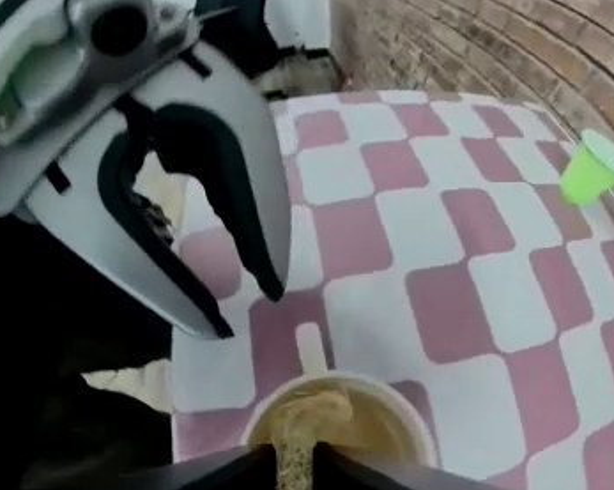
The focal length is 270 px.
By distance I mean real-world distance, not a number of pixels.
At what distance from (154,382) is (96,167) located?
1189 millimetres

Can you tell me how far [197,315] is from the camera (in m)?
0.11

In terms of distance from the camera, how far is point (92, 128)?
86 millimetres

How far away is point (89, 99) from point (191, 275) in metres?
0.08

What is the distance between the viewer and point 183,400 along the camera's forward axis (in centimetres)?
18.3

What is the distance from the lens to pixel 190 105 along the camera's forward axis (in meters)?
0.10

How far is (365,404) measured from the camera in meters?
0.12

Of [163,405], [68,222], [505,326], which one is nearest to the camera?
[68,222]

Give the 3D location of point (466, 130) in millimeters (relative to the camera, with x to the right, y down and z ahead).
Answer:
(223, -172, 355)

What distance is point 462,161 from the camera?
1.034ft

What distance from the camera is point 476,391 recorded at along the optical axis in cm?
17.0

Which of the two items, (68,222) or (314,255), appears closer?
(68,222)

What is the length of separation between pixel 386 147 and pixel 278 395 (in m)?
0.31

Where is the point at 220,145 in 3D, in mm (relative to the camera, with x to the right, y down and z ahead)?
(-36, -43, 112)

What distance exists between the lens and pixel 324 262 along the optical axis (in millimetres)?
246

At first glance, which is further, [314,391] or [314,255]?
[314,255]

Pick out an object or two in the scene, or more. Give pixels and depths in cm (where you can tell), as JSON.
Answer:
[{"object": "tan sponge", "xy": [299, 457], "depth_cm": 9.0}, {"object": "short white handle", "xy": [307, 345]}, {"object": "cup", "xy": [391, 418], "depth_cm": 10.9}]

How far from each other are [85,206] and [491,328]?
0.917ft
